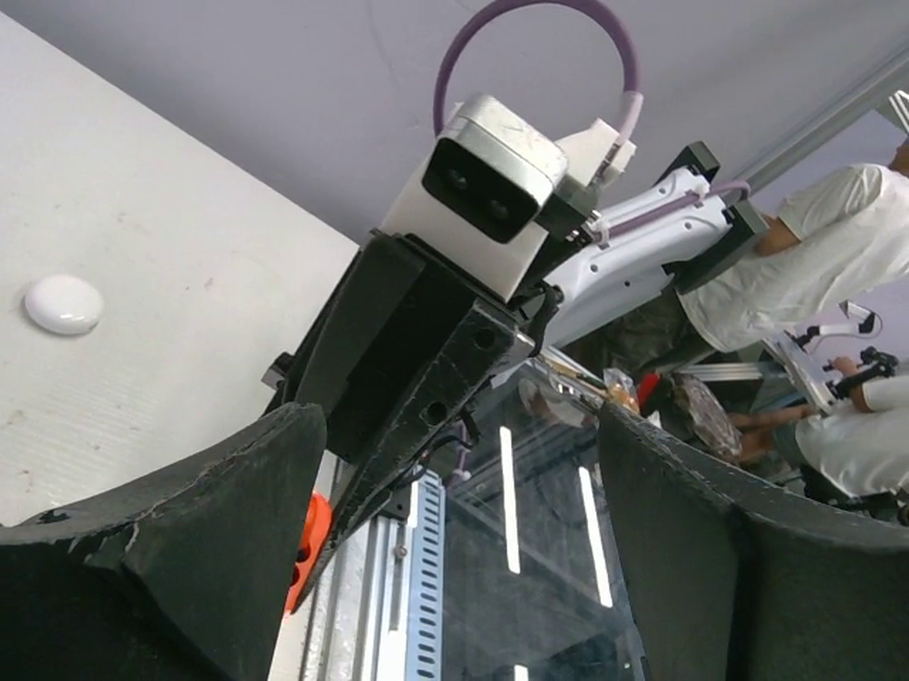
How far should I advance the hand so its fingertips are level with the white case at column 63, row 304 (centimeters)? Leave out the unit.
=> 20.3
